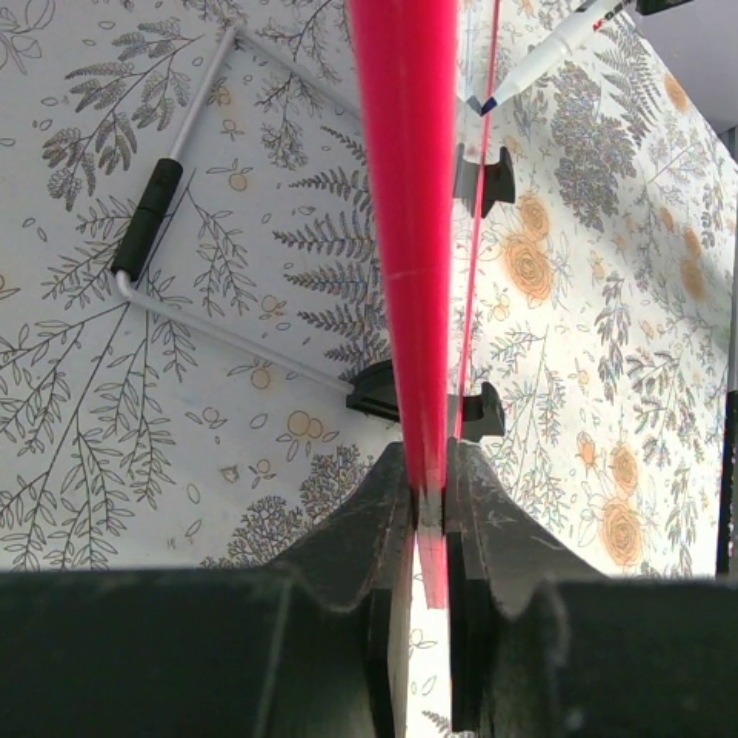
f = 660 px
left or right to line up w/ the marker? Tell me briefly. The marker? right.
